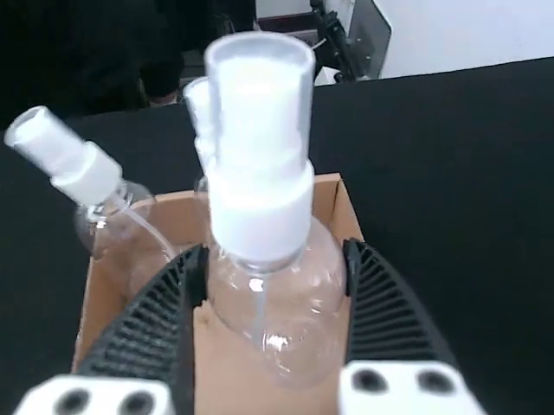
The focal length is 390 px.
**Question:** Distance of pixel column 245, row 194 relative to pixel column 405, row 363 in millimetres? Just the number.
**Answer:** 51

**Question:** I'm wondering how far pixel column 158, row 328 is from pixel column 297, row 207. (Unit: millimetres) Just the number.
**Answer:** 45

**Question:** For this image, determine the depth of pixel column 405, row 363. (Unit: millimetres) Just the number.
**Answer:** 83

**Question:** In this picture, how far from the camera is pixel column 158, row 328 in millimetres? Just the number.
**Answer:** 96

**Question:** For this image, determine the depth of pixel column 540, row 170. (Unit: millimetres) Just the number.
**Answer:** 313

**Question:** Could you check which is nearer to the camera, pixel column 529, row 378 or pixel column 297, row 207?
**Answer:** pixel column 297, row 207

